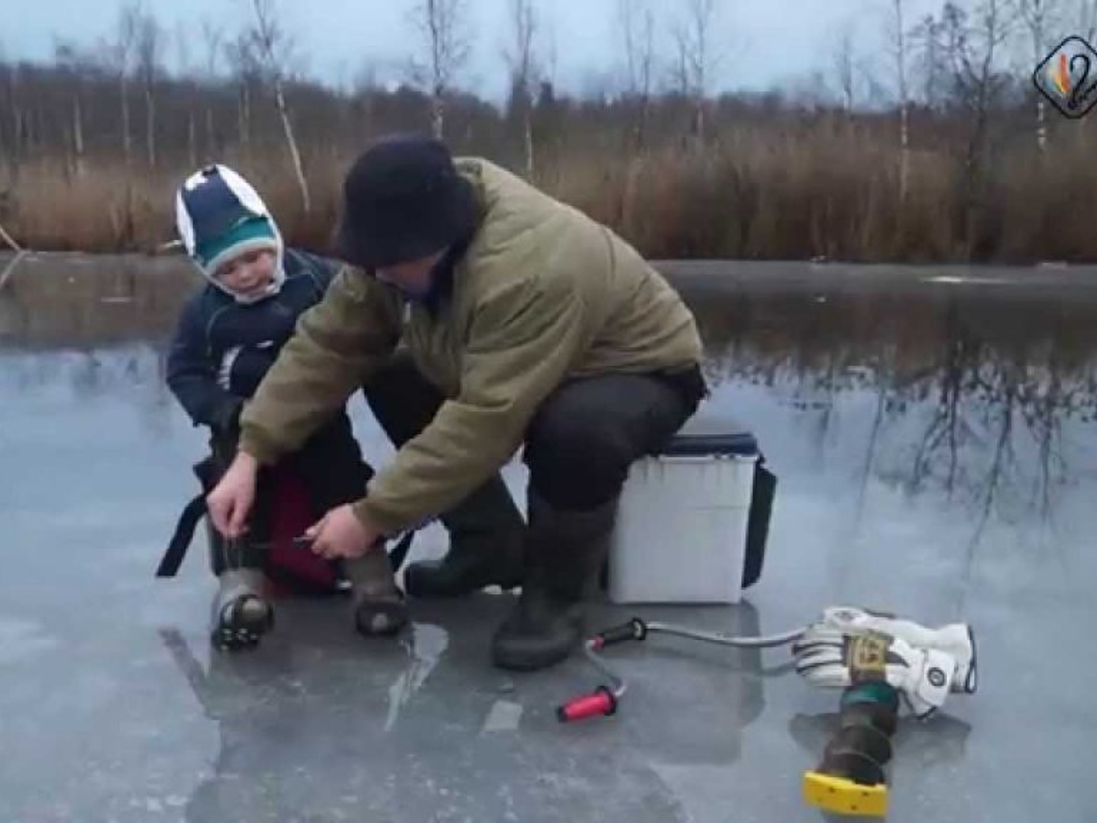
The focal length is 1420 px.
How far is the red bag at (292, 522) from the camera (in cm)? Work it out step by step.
Opposite edges: (280, 467), (333, 593)
True size ≈ 30.5 cm
Size in the image = sqrt((333 - 280)^2 + (593 - 467)^2) = 137 px
Depth = focal length * true size / size in the image = 1420 * 30.5 / 137 = 316.1 cm
